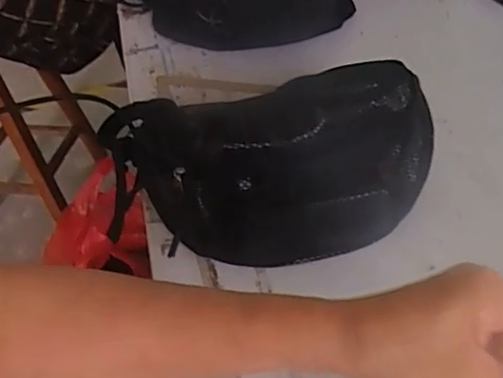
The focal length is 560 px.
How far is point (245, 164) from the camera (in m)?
0.43
